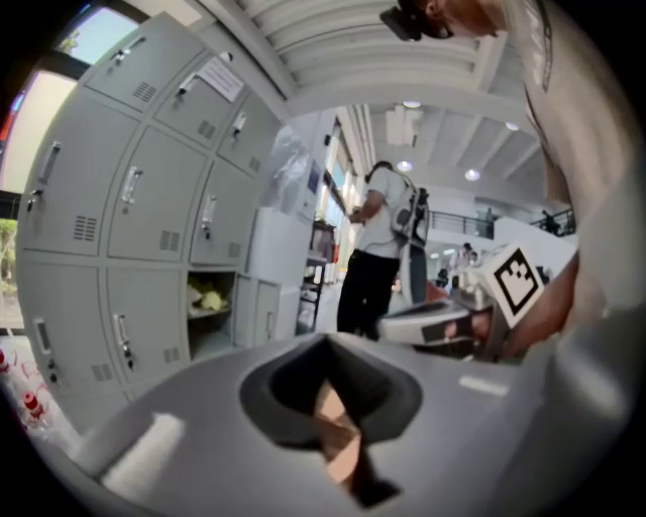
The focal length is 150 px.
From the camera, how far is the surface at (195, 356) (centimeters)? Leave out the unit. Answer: 50.5
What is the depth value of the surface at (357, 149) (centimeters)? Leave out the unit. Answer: 451.1
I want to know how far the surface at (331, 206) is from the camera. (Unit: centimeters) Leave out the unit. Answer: 370.6
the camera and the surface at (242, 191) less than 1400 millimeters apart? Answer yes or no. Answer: Yes.
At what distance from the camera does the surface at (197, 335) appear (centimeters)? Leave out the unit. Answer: 65.7
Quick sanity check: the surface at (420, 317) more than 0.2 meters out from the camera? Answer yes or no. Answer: No.
